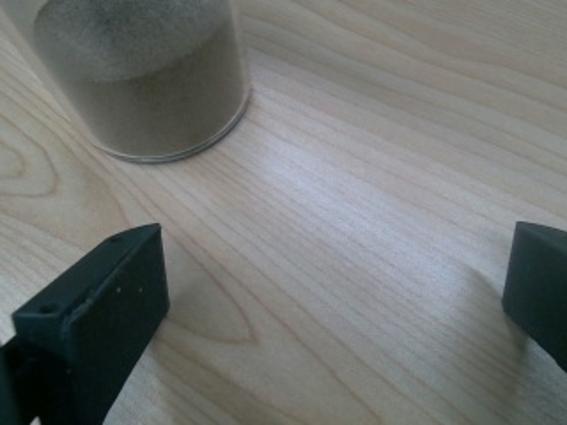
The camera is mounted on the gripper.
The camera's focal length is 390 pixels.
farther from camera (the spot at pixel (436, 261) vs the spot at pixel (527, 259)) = The spot at pixel (436, 261).
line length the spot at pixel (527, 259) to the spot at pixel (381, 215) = 39 mm.
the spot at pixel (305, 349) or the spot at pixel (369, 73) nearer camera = The spot at pixel (305, 349).
